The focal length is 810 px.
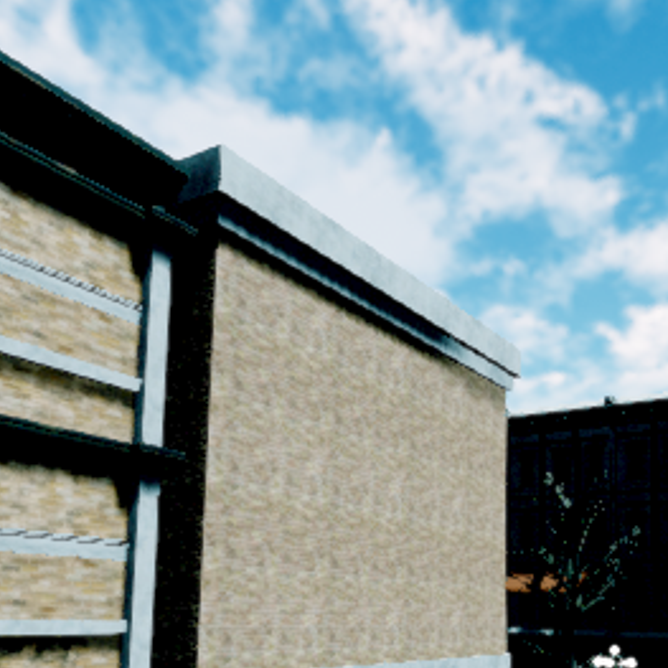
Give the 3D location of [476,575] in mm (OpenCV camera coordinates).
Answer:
(2972, 5020, 16063)

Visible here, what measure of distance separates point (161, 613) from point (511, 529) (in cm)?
2791

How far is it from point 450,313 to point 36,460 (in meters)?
9.52

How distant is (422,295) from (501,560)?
6.15 meters

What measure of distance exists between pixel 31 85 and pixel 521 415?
30.1 metres

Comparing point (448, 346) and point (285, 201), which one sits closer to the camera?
point (285, 201)

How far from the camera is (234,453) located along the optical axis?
11100 mm

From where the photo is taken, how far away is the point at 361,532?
13.1m

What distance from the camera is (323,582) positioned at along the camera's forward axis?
12074 millimetres

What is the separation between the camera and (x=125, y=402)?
32.0 feet

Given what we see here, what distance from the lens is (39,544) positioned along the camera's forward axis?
8.44 meters

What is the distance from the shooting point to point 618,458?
33822 mm

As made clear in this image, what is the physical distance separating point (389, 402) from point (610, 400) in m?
22.4

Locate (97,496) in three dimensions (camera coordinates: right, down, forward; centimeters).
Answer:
(-261, 187, 916)

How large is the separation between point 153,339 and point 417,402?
6.45m

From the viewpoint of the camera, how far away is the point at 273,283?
490 inches

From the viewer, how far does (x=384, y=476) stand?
45.7 ft

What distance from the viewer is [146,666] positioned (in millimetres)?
8932

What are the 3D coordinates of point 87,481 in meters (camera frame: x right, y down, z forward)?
(-2.69, 1.69, 9.10)

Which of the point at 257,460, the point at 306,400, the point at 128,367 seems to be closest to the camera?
the point at 128,367

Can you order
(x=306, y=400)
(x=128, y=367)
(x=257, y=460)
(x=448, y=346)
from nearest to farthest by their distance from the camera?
(x=128, y=367), (x=257, y=460), (x=306, y=400), (x=448, y=346)

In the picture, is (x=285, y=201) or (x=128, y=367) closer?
(x=128, y=367)

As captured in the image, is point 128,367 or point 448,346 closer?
point 128,367
